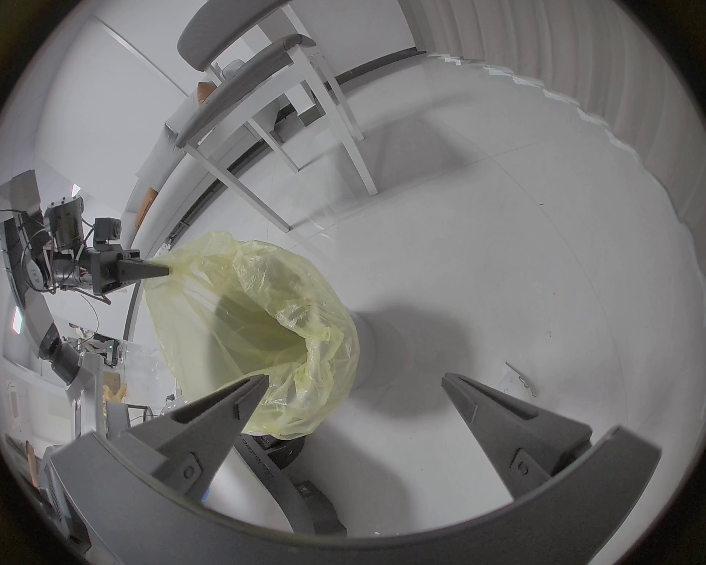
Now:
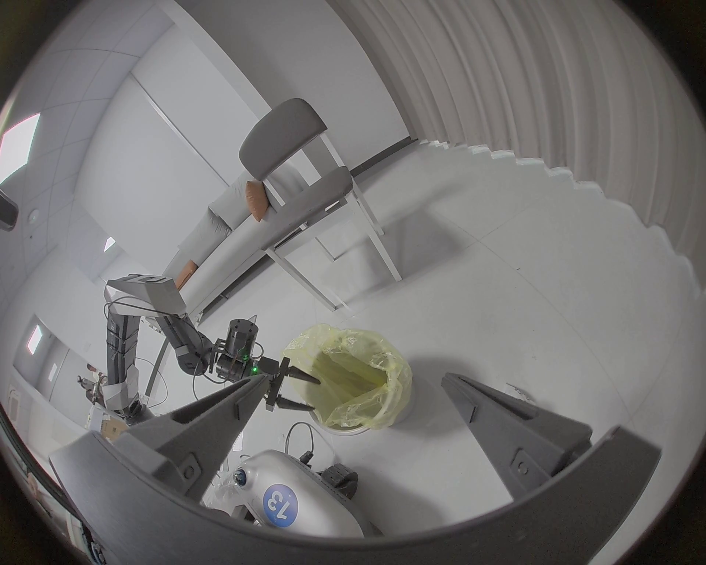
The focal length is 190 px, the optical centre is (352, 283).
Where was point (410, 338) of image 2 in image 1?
[378, 273]
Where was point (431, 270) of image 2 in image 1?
[421, 184]
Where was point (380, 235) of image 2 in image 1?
[357, 140]
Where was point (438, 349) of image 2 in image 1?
[417, 294]
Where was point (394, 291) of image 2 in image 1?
[366, 208]
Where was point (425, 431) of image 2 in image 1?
[383, 406]
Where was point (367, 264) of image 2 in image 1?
[336, 173]
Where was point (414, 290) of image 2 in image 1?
[392, 208]
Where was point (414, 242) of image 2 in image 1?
[401, 150]
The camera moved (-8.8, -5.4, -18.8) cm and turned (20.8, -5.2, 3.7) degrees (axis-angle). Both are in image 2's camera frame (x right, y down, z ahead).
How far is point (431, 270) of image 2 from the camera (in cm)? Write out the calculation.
Match in image 1: (421, 184)
Lens distortion: too large to triangulate
Depth by eye ~ 71.5 cm
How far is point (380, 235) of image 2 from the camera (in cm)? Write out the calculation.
Match in image 1: (357, 140)
Lens distortion: too large to triangulate
Depth by eye ~ 104.5 cm
